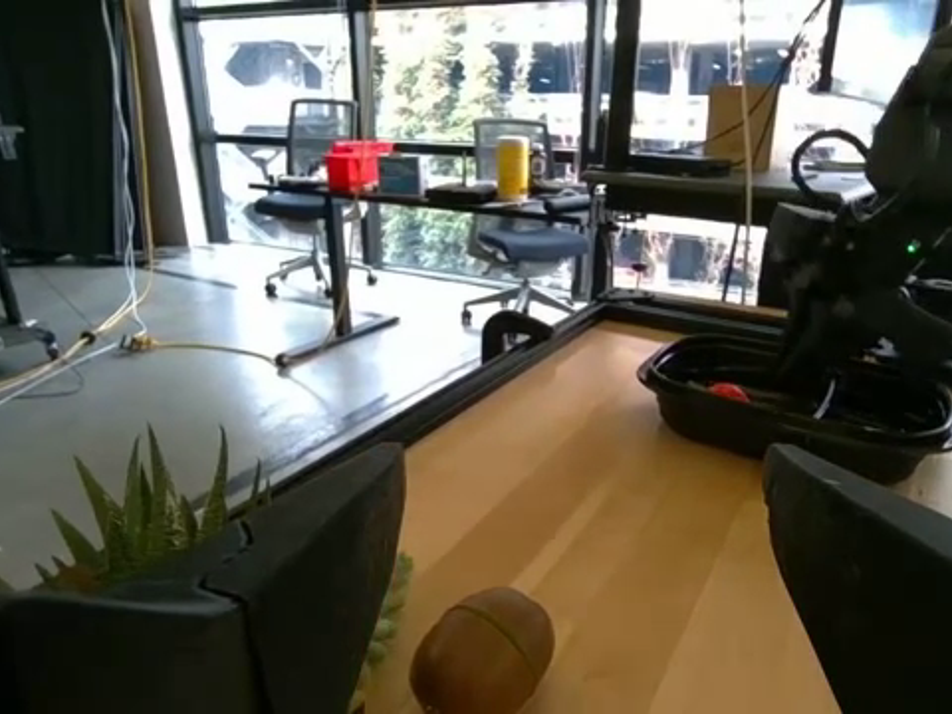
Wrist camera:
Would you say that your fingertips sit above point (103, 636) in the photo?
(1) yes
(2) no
(1) yes
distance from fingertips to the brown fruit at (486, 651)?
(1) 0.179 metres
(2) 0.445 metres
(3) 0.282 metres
(1) 0.179 metres
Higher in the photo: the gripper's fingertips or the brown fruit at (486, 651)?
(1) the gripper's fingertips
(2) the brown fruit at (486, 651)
(1) the gripper's fingertips
